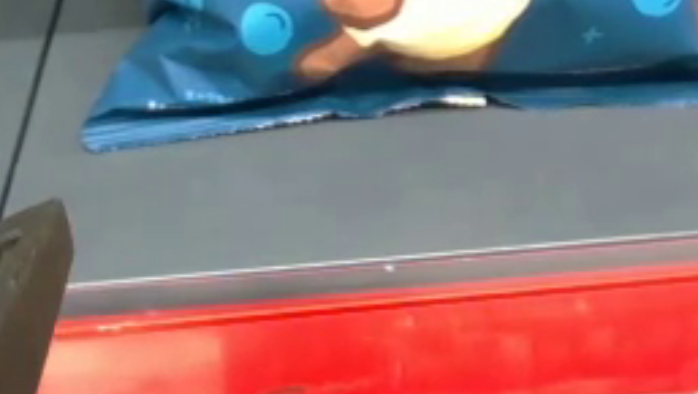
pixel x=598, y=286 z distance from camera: 23.7 cm
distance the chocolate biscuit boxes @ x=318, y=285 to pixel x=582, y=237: not in view
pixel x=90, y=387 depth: 23.2 cm
